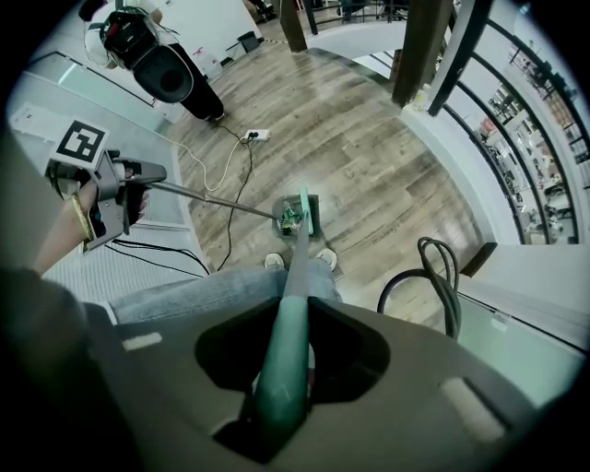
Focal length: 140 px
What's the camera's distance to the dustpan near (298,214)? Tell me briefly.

That's 78.7 centimetres.

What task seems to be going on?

Someone seems to be sweeping green bits into a long-handled dustpan using hand-held grippers.

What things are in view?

Dustpan, green-handled tool, grippers, power strip, cables, railing, shoes, wood floor.

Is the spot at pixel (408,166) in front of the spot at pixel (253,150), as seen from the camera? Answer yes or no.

yes

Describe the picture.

A fisheye view from a gripper holding a green-handled tool over a dustpan with green bits on a wood floor, with another hand-held gripper on the left and a railing on the right.

